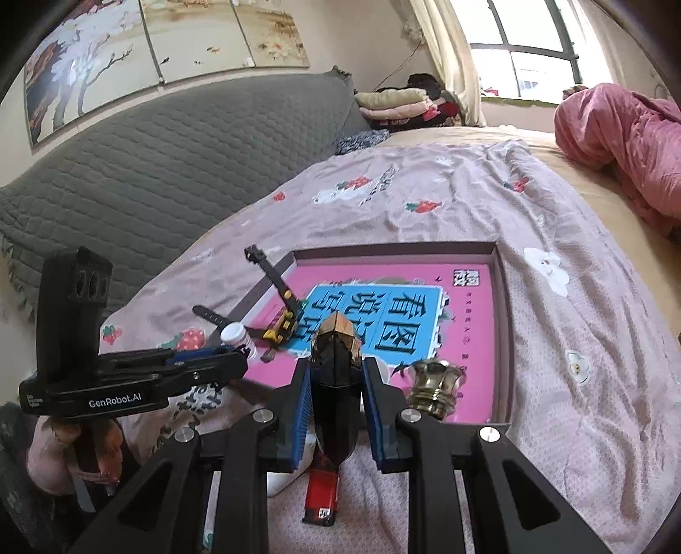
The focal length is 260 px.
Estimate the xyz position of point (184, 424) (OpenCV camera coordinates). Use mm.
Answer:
(-167, 137, 225)

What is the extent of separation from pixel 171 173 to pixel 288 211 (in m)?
0.42

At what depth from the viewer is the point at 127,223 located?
1.734 feet

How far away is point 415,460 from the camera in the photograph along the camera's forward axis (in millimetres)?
60

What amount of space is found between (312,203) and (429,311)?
19.08 inches

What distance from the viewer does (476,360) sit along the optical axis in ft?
0.63

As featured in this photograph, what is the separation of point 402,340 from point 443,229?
232 mm

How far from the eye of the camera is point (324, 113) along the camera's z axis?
119.4 centimetres

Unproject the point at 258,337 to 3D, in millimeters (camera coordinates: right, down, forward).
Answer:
(-92, 45, 293)

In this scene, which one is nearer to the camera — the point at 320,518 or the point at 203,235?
the point at 320,518

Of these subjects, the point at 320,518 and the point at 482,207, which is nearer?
the point at 320,518

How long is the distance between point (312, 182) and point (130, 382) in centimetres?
79.3

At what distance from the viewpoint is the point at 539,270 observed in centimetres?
23.8

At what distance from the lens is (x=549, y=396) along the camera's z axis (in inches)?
5.56

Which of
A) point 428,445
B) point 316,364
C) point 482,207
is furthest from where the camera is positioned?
point 482,207

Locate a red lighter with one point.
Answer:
(321, 496)

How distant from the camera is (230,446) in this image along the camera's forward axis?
6.2cm

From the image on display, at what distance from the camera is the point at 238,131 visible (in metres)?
0.80
